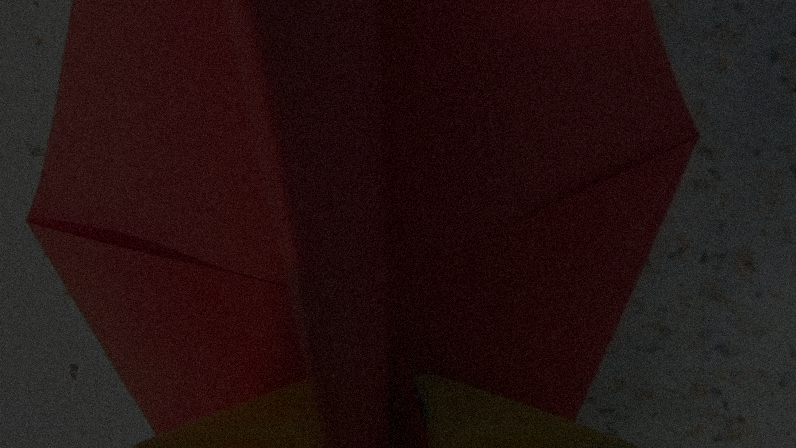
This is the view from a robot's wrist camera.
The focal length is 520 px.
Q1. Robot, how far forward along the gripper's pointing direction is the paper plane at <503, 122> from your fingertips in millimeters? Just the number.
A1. 13

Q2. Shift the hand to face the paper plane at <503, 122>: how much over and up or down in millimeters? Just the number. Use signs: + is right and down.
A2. [+20, -47]

